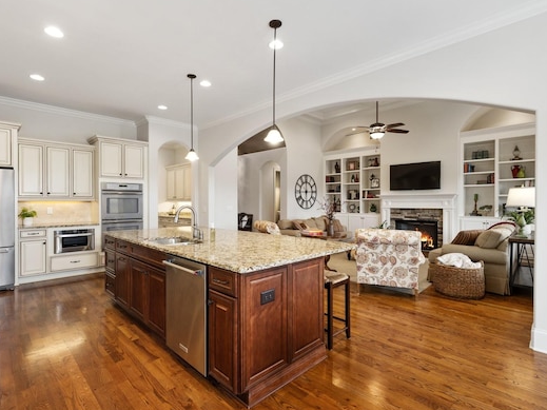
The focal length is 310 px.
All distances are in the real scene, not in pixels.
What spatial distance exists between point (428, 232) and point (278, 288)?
21.8ft

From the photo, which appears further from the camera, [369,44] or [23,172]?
[23,172]

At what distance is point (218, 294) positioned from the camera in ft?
6.70

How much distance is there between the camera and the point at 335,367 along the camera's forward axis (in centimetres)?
244

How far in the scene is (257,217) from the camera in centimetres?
1016

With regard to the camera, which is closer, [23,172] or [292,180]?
[23,172]

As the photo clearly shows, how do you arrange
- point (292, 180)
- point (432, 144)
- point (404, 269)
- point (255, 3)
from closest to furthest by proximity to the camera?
1. point (255, 3)
2. point (404, 269)
3. point (432, 144)
4. point (292, 180)

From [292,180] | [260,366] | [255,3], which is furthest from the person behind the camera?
[292,180]

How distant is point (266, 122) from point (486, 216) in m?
5.27

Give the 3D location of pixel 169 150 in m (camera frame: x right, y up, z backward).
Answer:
(-2.71, 1.41, -7.91)

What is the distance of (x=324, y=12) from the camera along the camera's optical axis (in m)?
2.71

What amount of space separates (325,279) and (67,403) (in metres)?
2.09

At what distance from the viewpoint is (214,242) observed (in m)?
2.92

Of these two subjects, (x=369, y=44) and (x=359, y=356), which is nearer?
(x=359, y=356)

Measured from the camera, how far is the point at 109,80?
13.3 feet

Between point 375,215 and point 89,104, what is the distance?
7.11 meters

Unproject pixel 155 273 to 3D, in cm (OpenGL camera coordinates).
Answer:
(-107, -62, -274)

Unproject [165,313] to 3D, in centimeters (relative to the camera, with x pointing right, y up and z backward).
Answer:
(-91, -92, -257)

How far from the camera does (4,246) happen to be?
4.25 metres

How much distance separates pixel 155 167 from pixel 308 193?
4820 millimetres

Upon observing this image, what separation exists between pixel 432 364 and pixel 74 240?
17.1ft

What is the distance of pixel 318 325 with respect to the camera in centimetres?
255

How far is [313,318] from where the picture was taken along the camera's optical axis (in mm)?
2481
